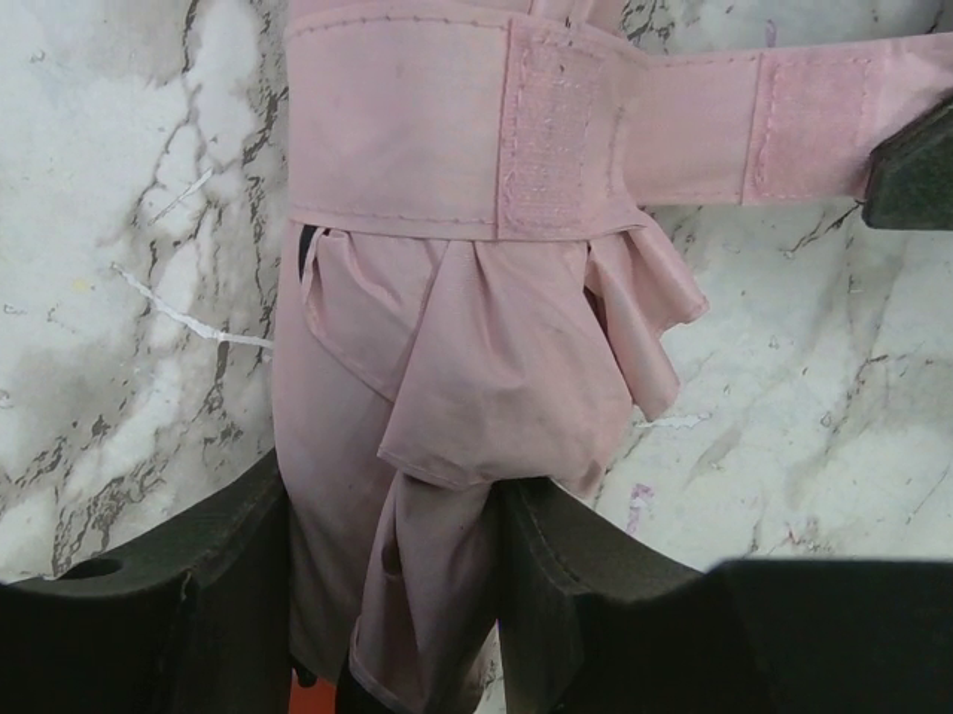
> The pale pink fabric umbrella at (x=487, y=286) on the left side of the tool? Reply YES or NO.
NO
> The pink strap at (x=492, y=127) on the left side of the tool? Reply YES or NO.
NO
